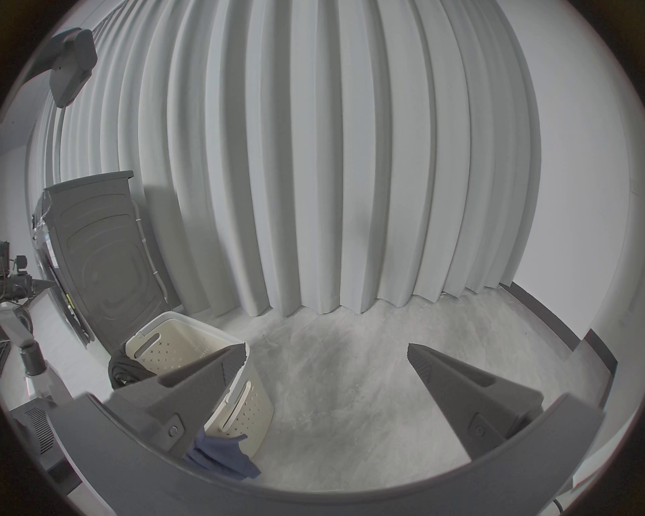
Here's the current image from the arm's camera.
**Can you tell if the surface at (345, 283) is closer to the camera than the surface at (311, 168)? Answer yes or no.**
no

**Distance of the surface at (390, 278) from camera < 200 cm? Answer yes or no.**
yes

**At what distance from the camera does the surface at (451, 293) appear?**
roughly 93.9 cm

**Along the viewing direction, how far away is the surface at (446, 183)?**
roughly 67.6 cm

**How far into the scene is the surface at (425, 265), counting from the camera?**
roughly 87.8 cm

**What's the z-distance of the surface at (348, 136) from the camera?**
roughly 60.7 cm

